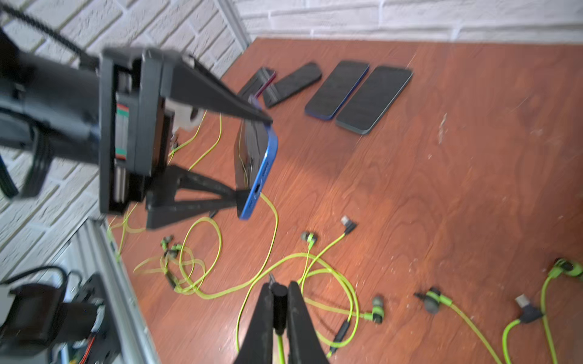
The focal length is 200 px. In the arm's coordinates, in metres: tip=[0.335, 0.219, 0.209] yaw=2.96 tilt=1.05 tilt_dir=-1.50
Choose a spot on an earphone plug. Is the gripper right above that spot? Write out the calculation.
Earphone plug: at (279, 299)
Spot straight below the gripper: (282, 295)
Offset right in the picture ~ 0.004 m
Offset up in the picture ~ -0.002 m
Picture right, in the arm's axes = (cos(yaw), sin(yaw)) = (cos(2.96), sin(2.96)) = (-0.984, 0.181)
Picture up, in the arm's axes = (-sin(yaw), cos(yaw)) = (-0.181, -0.984)
Move = offset right * picture right + offset up * picture up = 0.004 * (-0.984, 0.181) + (-0.002) * (-0.181, -0.984) = (-0.004, 0.003) m
Goal = tip + move = (0.335, 0.219) + (-0.004, 0.003) = (0.331, 0.222) m
Length of the move = sqrt((-0.004)**2 + 0.003**2) = 0.005 m
Lined up (within 0.02 m)? 0.005 < 0.02, so yes
